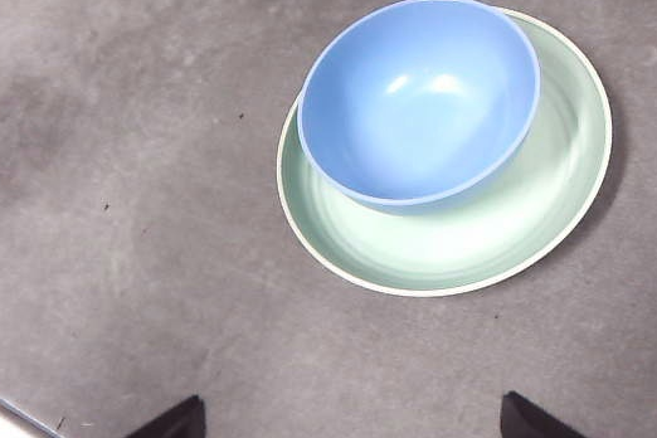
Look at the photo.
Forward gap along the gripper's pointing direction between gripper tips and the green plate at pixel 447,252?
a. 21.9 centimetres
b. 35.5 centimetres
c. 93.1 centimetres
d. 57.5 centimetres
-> a. 21.9 centimetres
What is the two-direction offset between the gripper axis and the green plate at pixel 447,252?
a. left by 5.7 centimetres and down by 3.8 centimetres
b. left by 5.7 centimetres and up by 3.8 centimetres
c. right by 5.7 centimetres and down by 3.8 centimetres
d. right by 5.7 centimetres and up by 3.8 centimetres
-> c. right by 5.7 centimetres and down by 3.8 centimetres
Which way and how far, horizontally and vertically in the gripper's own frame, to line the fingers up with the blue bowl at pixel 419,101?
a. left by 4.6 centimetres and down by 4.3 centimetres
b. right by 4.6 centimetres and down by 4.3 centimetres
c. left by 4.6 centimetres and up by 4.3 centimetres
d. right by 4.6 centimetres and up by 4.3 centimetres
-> d. right by 4.6 centimetres and up by 4.3 centimetres
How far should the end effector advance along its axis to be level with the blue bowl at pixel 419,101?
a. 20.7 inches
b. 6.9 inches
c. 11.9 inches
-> c. 11.9 inches
